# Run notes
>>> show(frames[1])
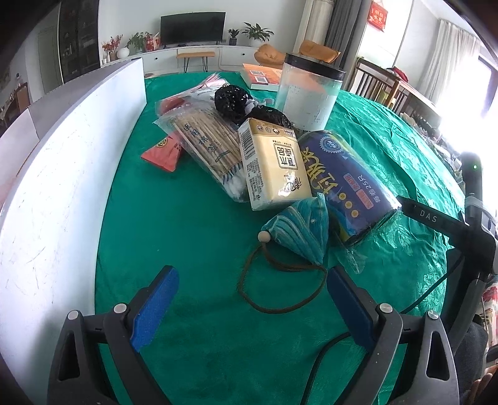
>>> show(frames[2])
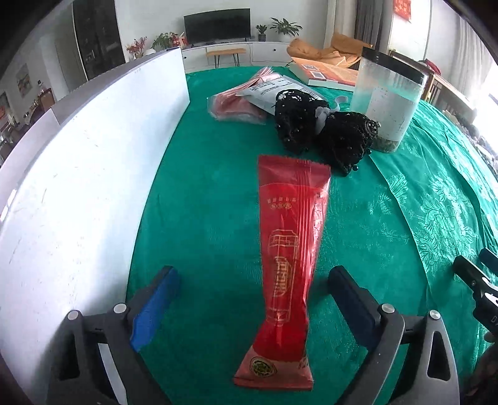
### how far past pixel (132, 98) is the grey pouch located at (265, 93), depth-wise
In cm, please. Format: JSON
{"value_cm": 8.3}

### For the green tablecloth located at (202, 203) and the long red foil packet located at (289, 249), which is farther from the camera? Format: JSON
{"value": "green tablecloth"}

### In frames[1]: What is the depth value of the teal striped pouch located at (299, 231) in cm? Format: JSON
{"value_cm": 14.1}

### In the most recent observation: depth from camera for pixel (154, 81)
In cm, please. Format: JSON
{"value_cm": 13.9}

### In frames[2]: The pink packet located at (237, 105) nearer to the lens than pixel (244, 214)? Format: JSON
{"value": false}

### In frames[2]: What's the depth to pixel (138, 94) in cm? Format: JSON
{"value_cm": 11.9}

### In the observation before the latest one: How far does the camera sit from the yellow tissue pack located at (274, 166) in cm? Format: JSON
{"value_cm": 14.9}

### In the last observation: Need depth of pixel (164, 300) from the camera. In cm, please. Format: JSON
{"value_cm": 9.1}

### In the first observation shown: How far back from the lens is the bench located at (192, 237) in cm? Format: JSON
{"value_cm": 15.6}

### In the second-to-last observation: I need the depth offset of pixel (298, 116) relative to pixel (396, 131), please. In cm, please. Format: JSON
{"value_cm": -19.4}

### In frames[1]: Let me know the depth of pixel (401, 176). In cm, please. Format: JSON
{"value_cm": 26.8}

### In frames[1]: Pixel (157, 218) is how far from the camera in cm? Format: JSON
{"value_cm": 16.0}

